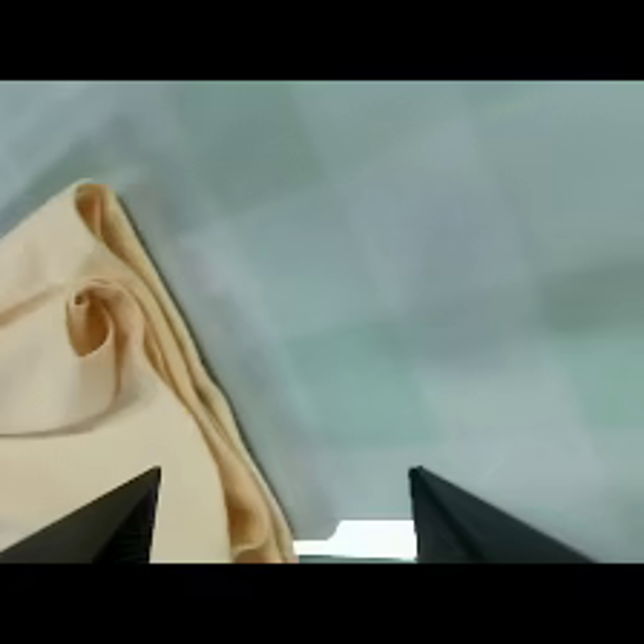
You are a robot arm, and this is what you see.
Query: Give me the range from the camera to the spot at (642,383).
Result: 6.5in
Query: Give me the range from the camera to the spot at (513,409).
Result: 7.3in
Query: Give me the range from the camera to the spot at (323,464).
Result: 9.3in
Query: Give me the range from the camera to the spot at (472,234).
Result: 6.7in
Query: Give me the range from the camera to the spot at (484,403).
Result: 7.5in
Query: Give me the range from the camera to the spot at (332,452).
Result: 9.2in
